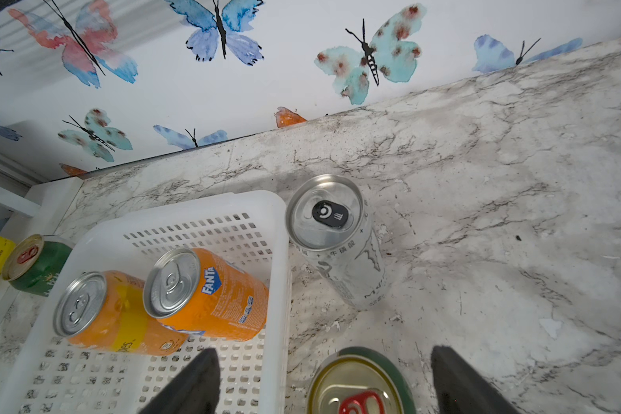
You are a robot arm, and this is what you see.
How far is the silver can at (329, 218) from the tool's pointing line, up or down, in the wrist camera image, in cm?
up by 1cm

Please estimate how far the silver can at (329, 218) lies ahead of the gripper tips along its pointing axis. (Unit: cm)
9cm

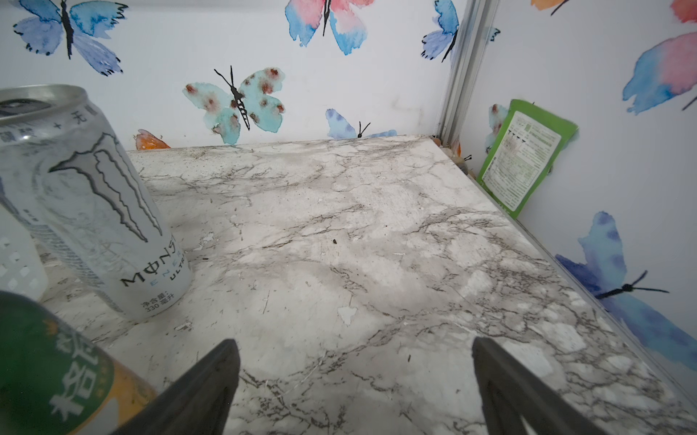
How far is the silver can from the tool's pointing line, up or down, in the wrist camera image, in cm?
up by 4cm

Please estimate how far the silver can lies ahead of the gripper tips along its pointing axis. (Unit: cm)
5cm

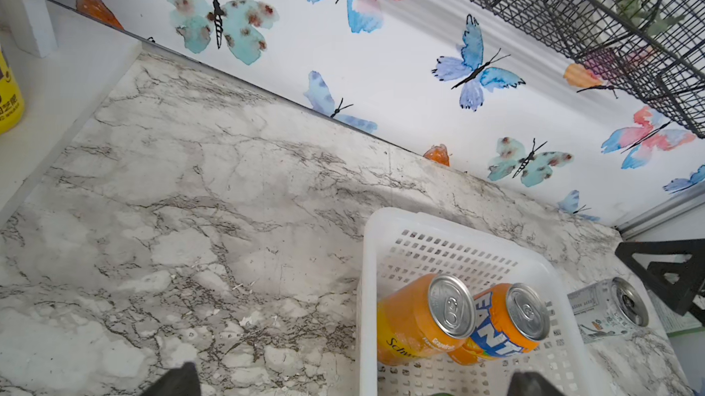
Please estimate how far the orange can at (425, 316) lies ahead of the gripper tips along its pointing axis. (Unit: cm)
15cm

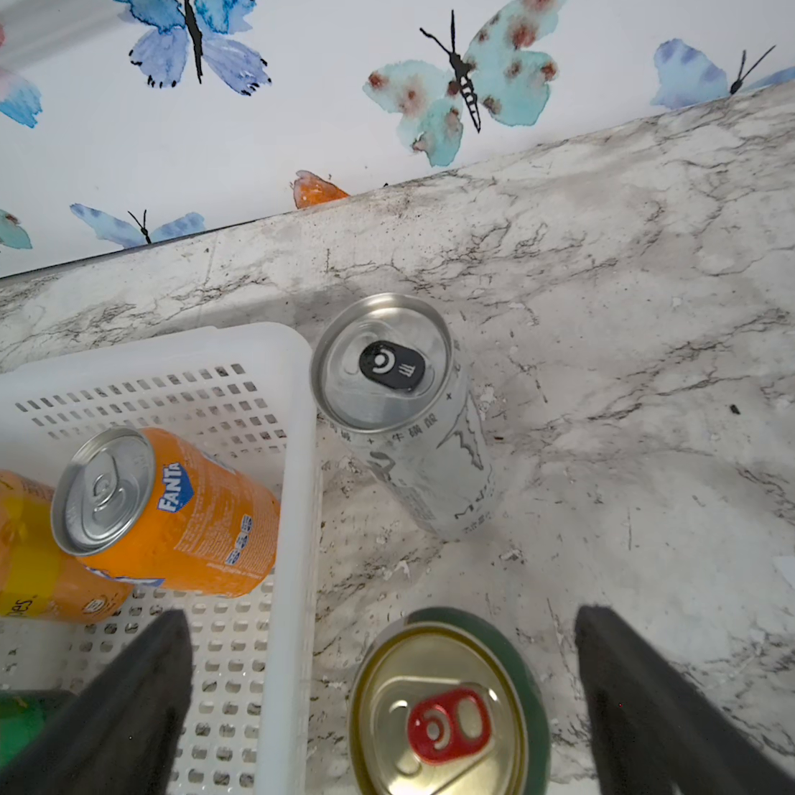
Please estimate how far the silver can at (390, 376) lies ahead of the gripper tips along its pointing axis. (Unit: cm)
9cm

